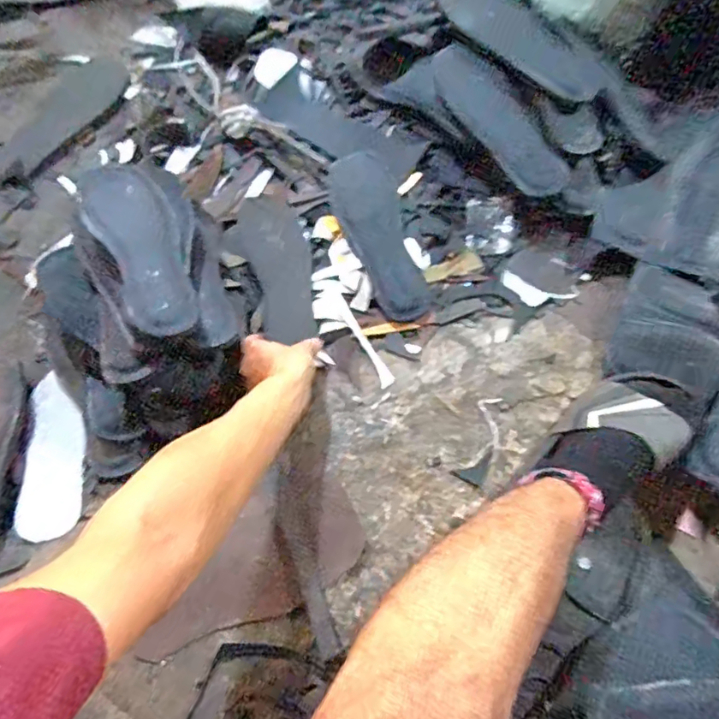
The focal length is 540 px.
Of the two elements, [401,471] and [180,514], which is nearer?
[180,514]

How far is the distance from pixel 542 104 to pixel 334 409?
1.604ft

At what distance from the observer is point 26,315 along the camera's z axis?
68.8 cm

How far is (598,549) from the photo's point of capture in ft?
1.830

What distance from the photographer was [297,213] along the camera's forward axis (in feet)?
2.469

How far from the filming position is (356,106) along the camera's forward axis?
786 millimetres

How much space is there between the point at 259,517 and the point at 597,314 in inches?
18.50

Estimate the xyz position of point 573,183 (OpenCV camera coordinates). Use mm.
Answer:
(285, -234, 711)

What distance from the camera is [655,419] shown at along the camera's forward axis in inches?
21.93

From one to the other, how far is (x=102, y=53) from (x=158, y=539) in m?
0.840

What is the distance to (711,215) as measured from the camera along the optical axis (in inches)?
27.00

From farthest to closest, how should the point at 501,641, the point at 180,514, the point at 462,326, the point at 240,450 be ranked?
the point at 462,326
the point at 240,450
the point at 180,514
the point at 501,641

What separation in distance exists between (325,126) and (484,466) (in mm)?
533

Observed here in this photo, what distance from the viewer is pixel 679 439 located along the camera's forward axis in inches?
21.80

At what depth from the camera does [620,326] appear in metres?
0.653

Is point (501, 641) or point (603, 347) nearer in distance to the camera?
point (501, 641)

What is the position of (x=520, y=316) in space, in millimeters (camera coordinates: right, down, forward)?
(205, -55, 680)

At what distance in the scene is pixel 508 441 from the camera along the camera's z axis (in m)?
0.608

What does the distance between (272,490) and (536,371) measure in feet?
1.090

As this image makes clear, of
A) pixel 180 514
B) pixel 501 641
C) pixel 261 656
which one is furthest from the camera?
pixel 261 656

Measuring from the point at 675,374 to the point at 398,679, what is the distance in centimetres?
52.0

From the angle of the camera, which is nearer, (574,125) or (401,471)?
(401,471)

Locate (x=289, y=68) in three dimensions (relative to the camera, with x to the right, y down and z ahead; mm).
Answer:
(-105, -439, 810)
